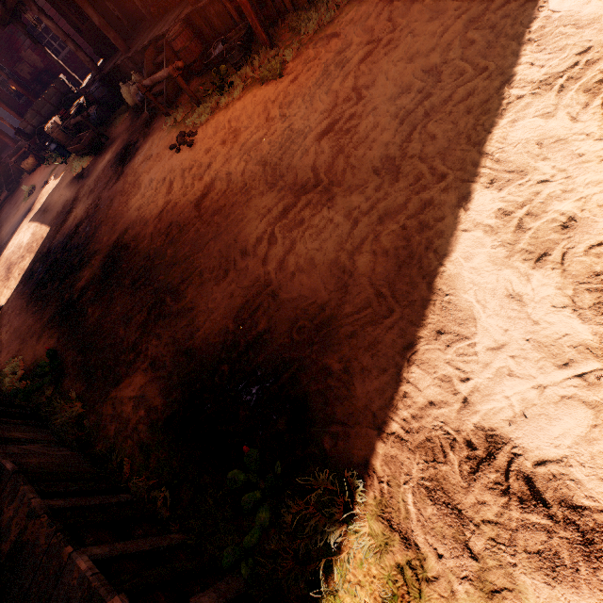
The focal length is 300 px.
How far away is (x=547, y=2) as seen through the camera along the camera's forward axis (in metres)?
3.07

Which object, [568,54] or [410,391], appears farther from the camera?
[568,54]

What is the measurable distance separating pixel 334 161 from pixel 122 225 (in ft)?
16.1

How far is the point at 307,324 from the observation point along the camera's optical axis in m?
2.82

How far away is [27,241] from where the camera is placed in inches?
393

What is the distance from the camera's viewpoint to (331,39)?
17.0ft

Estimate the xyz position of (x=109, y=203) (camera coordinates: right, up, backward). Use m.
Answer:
(-4.70, 2.39, -7.38)

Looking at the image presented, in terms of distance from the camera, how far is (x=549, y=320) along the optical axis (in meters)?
1.89

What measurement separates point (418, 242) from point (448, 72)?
7.34ft

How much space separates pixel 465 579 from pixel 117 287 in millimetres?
5695

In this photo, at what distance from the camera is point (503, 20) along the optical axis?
3268mm

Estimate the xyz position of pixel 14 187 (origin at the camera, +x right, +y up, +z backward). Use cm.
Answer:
(-1659, 662, -1744)

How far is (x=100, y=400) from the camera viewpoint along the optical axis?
3986 millimetres

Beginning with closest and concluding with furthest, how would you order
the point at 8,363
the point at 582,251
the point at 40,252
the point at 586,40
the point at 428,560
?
the point at 428,560, the point at 582,251, the point at 586,40, the point at 8,363, the point at 40,252

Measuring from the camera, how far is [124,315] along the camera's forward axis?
15.3 ft

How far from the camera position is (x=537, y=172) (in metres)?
2.35

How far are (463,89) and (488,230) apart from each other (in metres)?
1.79

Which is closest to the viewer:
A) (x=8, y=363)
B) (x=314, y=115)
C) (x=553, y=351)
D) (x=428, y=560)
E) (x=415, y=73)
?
(x=428, y=560)

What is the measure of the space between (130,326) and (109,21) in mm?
12993

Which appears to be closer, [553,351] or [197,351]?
[553,351]

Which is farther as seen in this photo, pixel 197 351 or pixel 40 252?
pixel 40 252

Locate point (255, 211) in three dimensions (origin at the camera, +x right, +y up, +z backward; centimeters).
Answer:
(-62, 122, -407)

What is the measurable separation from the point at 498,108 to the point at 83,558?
463 centimetres
